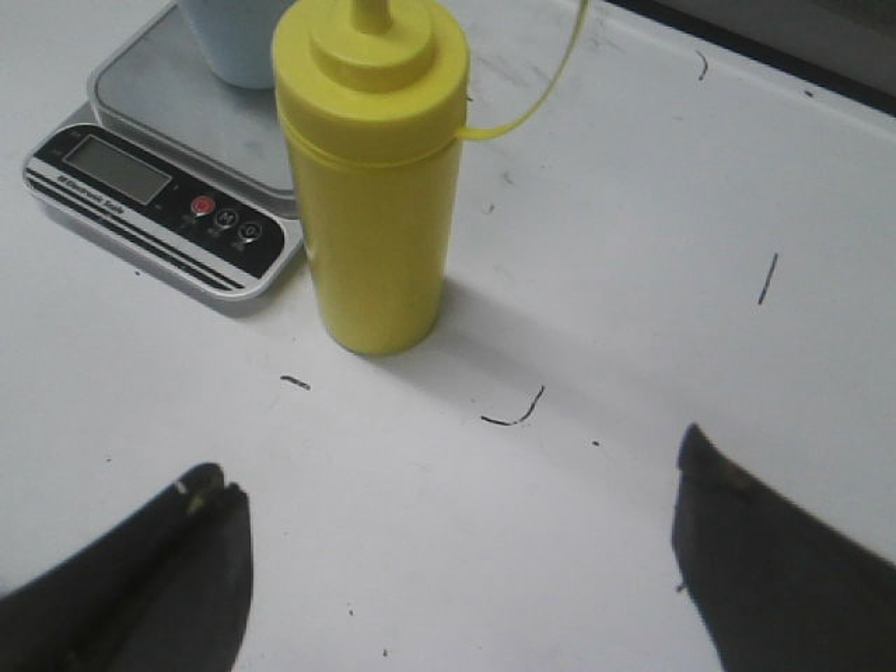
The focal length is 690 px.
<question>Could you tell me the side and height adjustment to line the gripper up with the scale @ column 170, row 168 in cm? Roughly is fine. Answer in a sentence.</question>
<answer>Move 15 cm left and 2 cm up to align with the scale.</answer>
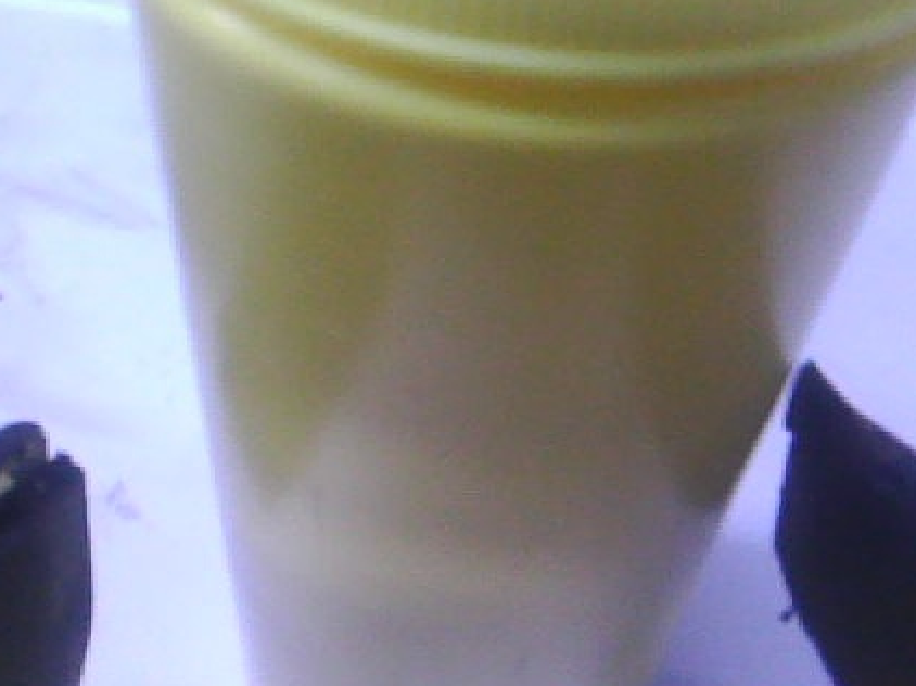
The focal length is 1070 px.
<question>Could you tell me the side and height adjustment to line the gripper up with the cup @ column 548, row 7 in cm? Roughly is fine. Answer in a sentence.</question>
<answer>Move 1 cm right and 6 cm up to align with the cup @ column 548, row 7.</answer>
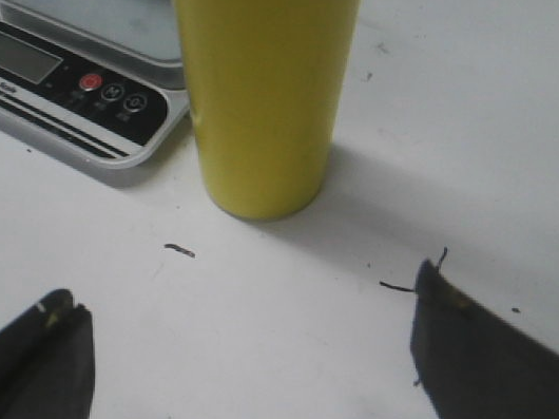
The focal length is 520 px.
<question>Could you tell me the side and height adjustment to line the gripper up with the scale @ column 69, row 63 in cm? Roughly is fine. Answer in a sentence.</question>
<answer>Move 10 cm left and 3 cm up to align with the scale.</answer>
